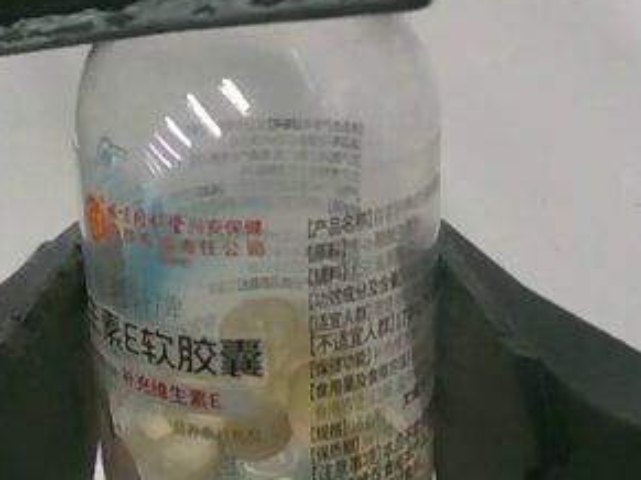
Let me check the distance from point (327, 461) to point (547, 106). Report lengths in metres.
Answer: They're about 0.328 metres apart.
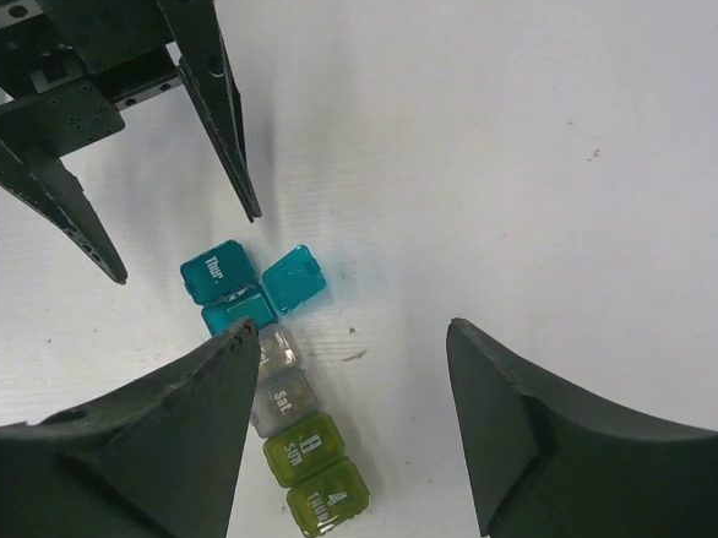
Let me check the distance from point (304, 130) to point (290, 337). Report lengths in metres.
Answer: They're about 0.143 metres apart.
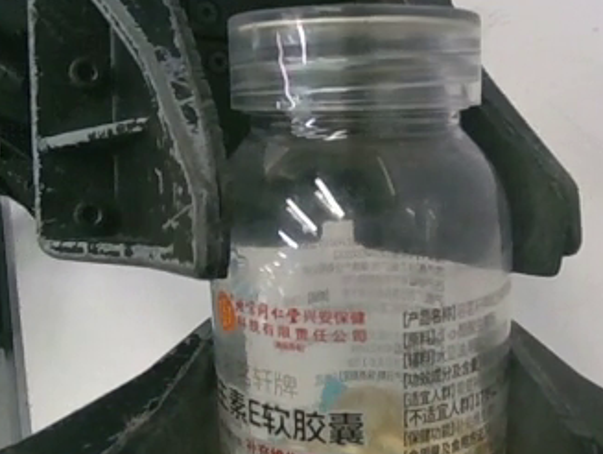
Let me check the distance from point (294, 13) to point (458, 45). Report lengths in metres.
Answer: They're about 0.024 metres apart.
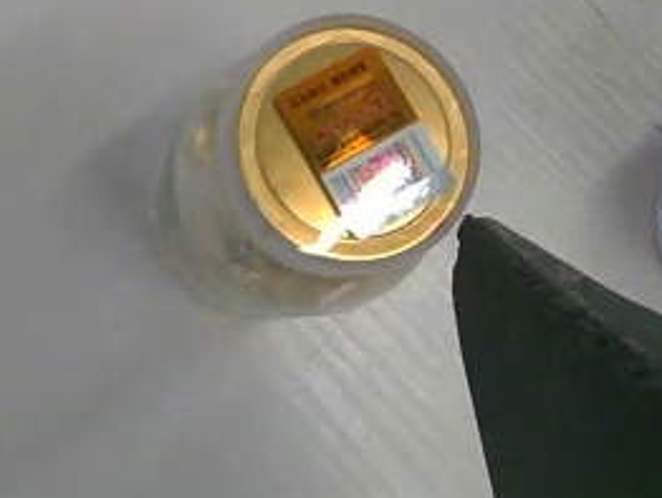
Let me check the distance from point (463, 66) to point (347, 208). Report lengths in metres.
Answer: They're about 0.119 metres apart.
